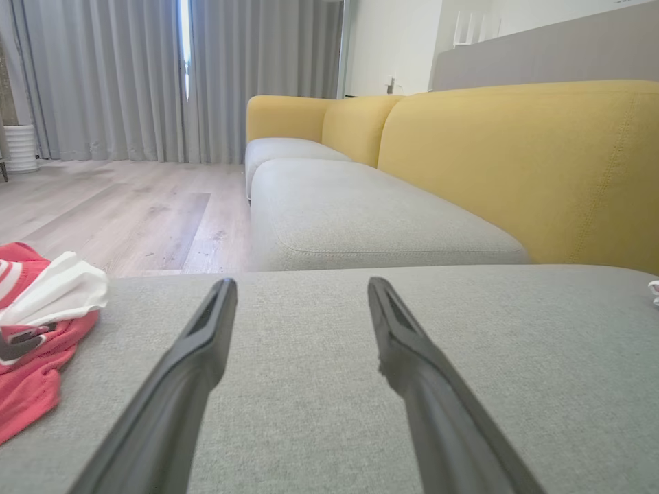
Depth of the surface at column 123, row 251 from the viewer? No need to be exact. -> 1.31 m
I'd like to know the distance between the surface at column 90, row 322 and the yellow backrest seen at column 546, row 165. No need to be exact. -> 0.88 m
Out of the yellow backrest seen at column 546, row 165 and the surface at column 177, row 208, which one is the farther away? -> The surface at column 177, row 208
What's the depth to the surface at column 593, row 225? No need to be exact. -> 0.70 m
Roughly how much farther back than the surface at column 223, row 404 is the surface at column 110, row 108? No need to be exact. -> 2.88 m
Distance of the surface at column 223, row 404 relative to the surface at column 593, row 225? No need to be exact. -> 0.78 m
